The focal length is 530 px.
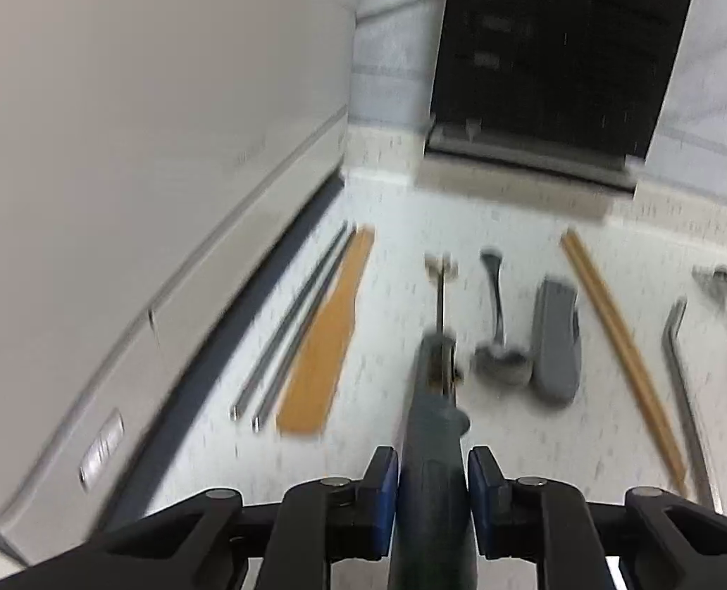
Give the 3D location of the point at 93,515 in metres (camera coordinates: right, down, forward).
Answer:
(-0.097, 0.073, 0.154)

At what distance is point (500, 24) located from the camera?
302 mm

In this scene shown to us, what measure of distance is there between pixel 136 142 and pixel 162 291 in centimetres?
5.9

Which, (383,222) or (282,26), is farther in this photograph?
(383,222)

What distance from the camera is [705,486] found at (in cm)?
19.0

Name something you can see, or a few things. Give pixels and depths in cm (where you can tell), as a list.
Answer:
- counter (620, 258): 35.1 cm
- grey-handled peeler (435, 421)

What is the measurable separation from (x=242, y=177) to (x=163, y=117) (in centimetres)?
7.7

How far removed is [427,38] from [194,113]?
24.6 cm

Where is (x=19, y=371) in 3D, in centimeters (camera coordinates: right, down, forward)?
(-9.3, 1.8, 11.8)

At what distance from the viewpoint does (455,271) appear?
0.32 metres

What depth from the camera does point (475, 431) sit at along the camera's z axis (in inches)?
8.74

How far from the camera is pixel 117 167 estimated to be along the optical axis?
0.479 feet

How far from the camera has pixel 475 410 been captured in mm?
232

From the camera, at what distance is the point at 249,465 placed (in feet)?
0.67

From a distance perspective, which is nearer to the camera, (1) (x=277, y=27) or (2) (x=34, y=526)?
(2) (x=34, y=526)

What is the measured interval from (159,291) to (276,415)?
77 mm

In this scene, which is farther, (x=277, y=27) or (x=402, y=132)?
(x=402, y=132)

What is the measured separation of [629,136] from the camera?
319 millimetres
